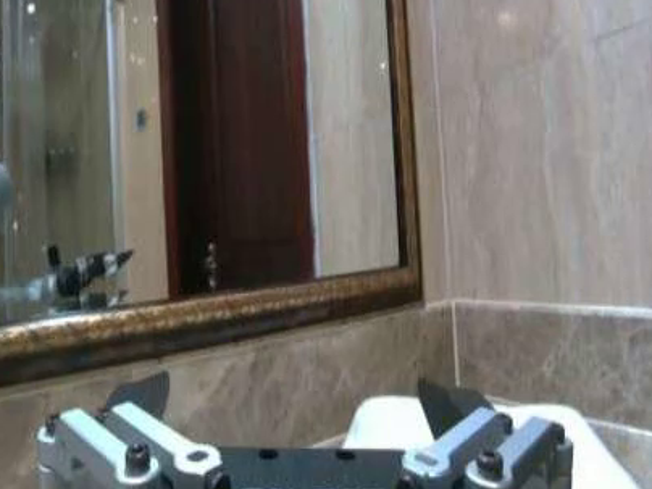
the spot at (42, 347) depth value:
50.4 cm.
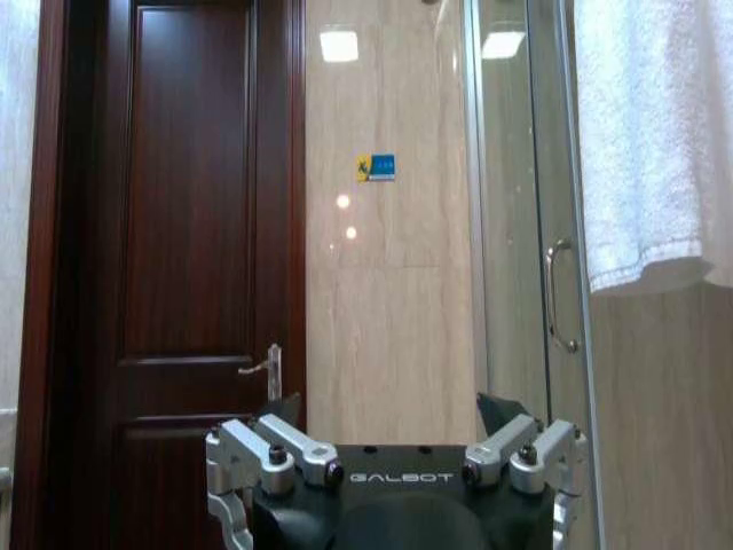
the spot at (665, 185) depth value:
42.6 cm.
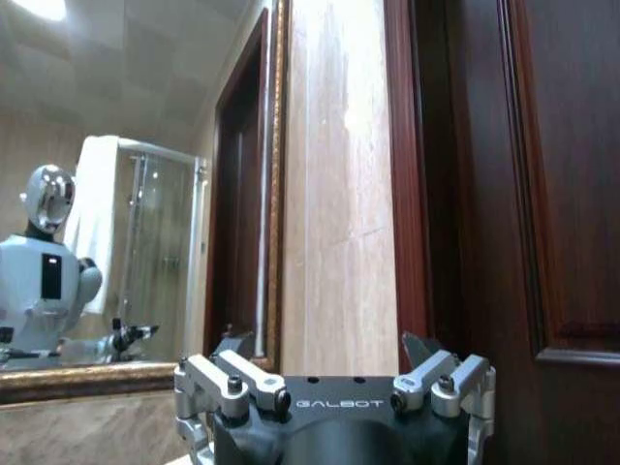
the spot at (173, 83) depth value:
216.3 cm.
